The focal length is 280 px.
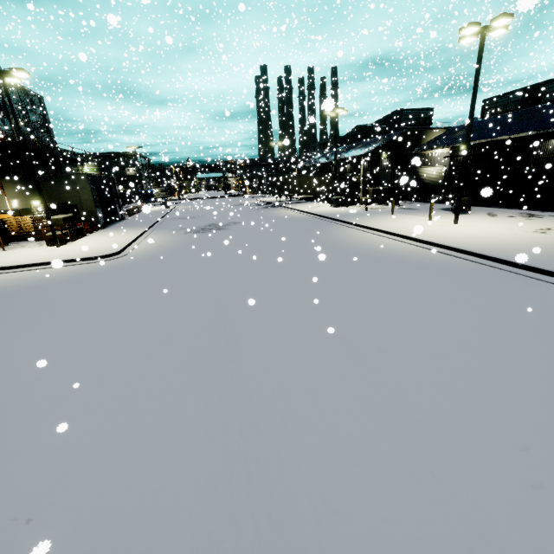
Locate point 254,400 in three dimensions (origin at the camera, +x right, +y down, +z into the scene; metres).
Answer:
(-0.37, 2.07, 4.66)

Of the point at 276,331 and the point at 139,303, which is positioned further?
the point at 139,303

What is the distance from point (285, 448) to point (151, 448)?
1891 millimetres

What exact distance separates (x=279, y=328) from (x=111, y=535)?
4.59 m

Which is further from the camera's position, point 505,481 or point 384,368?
point 384,368

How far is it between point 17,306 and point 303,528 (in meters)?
11.3

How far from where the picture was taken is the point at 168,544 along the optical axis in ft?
9.40

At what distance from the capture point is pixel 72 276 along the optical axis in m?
12.5

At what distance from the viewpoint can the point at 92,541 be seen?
2.93m

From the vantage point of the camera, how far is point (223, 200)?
210 ft

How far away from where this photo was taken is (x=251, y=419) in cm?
429

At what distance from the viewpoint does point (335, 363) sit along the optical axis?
18.0ft

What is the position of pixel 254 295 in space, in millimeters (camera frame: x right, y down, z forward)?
(-718, 606, 9016)

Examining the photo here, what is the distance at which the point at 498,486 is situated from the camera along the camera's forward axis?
3180 millimetres

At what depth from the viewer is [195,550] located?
2793mm

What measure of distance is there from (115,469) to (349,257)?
36.0ft

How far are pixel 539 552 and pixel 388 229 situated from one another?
1554cm

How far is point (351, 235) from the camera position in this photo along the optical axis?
1733 centimetres

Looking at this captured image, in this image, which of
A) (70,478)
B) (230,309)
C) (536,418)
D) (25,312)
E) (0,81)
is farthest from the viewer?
(0,81)

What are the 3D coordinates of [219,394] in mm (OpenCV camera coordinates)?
(-1008, 2054, 4852)

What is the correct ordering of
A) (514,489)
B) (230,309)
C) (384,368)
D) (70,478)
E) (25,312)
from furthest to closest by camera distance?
(25,312) → (230,309) → (384,368) → (70,478) → (514,489)

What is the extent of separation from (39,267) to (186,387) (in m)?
14.2

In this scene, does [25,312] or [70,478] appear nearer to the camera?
[70,478]
